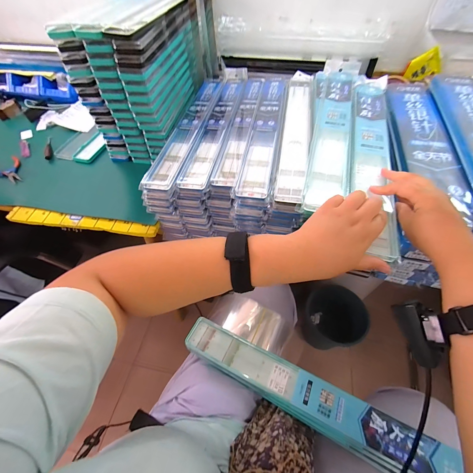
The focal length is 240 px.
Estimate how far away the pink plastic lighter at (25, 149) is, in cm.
68.0
